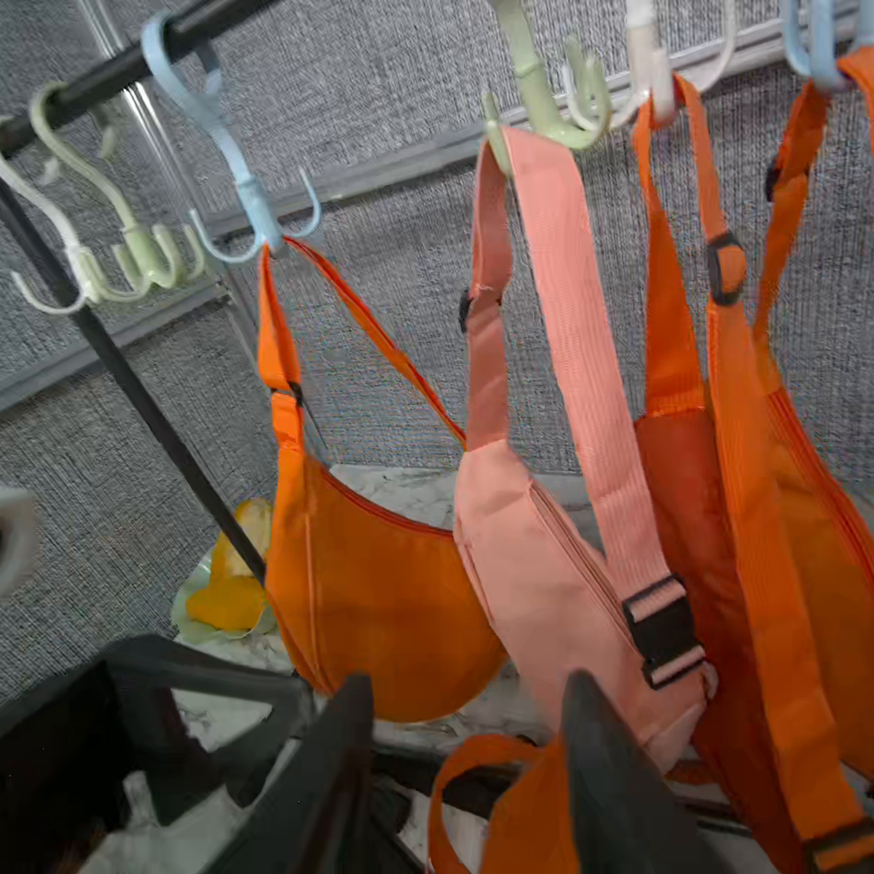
Prompt: How far in front of the tool tip does the orange webbing strap at x=280, y=380 sit along the tool axis, ignoring sideways offset?
A) 34.7 inches
B) 18.1 inches
C) 66.7 inches
D) 9.4 inches
Response: D

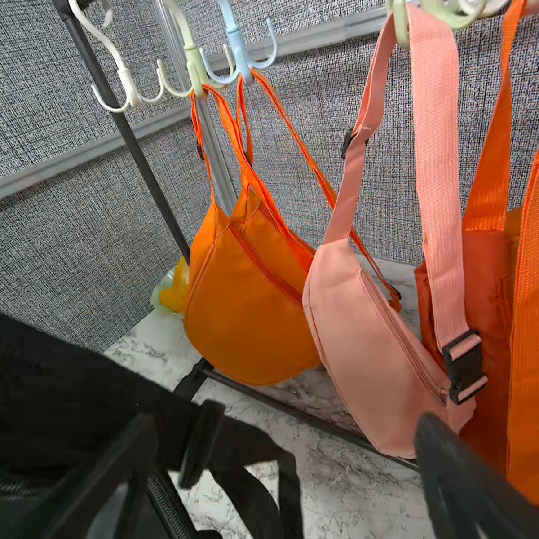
Prompt: How far in front of the tool tip does the zip at x=379, y=300 sit along the tool axis, ignoring sideways offset?
A) 6.1 inches
B) 10.7 inches
Response: B

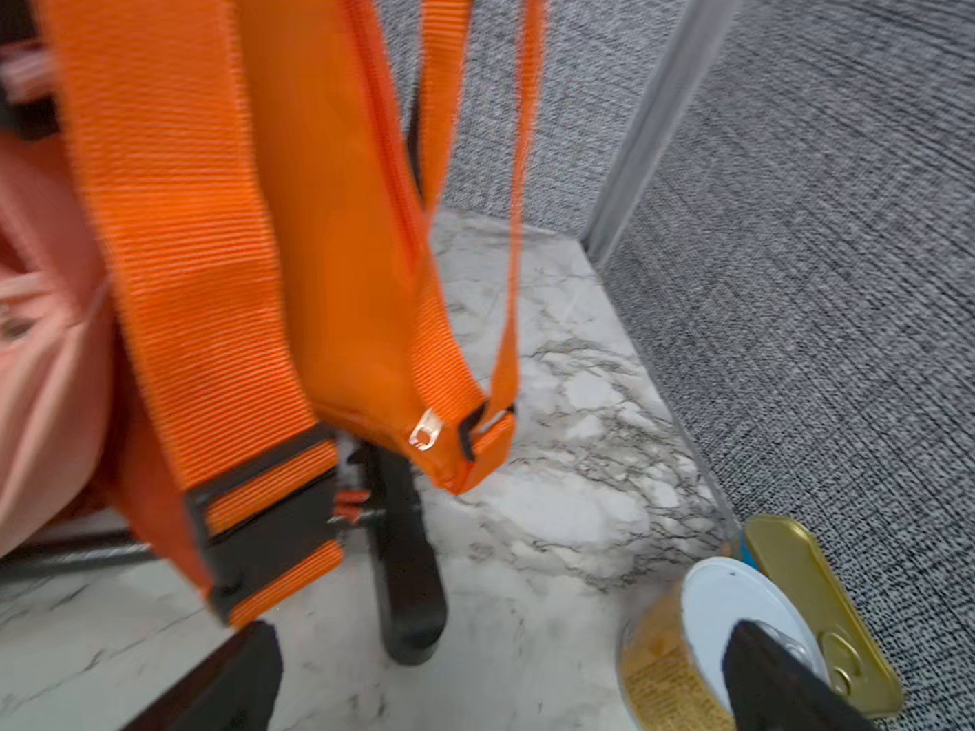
Prompt: How far in front of the tool tip does the orange webbing strap at x=152, y=96 sit along the tool axis, ignoring sideways offset?
A) 3.4 inches
B) 1.8 inches
Response: B

